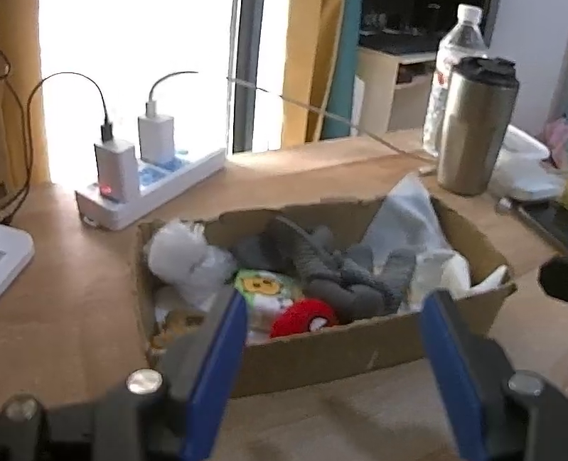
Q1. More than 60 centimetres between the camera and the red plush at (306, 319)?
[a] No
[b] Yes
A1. [a] No

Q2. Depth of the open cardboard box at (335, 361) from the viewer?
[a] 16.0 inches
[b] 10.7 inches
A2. [b] 10.7 inches

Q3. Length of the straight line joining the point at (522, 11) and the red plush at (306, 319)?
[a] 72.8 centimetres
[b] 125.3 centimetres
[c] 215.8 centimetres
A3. [c] 215.8 centimetres

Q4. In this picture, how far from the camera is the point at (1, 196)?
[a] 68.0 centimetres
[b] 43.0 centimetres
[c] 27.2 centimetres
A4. [b] 43.0 centimetres

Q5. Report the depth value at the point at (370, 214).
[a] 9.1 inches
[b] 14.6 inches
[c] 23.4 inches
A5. [b] 14.6 inches

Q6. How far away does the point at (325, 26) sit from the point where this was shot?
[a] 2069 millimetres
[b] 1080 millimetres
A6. [b] 1080 millimetres

